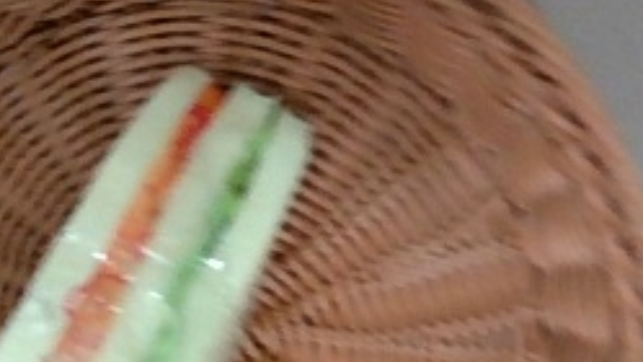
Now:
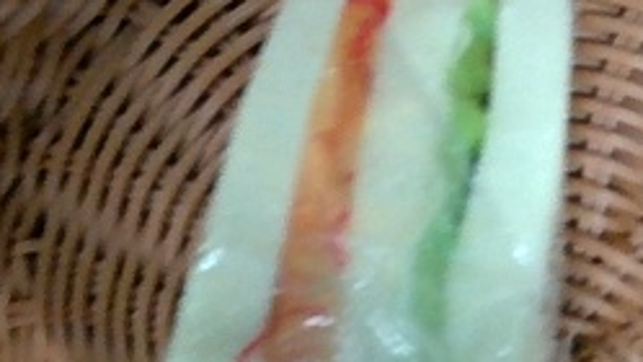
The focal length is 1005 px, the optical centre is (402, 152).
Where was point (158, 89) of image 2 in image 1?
[36, 98]
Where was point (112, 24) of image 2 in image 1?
[18, 52]
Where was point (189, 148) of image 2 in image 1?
[46, 138]
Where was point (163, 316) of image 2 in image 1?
[4, 237]
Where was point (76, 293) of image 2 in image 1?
out of view
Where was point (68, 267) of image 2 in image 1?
out of view
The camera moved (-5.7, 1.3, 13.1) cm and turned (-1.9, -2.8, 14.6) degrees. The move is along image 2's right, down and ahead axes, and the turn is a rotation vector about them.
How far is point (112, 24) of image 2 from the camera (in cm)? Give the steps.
In image 1: (18, 52)
Lens distortion: small
Without the rotation = (18, 52) rotated by (1.9, 2.8, -14.6) degrees = (55, 113)
Shift in y = 113 - 24 = 89 px
Pixels from centre = 113 - 152 = -39 px
Depth = (focal length × move down - pixels from centre × move ahead) / shift = (1005 × 1.3 - (-39) × 13.1) / 89 = (1306.5 - (-510.9)) / 89 = 1817.4 / 89 = 20.4 cm
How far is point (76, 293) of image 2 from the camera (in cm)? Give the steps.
In image 1: out of view, so can't triangulate
Depth by eye ≈ 21.2 cm
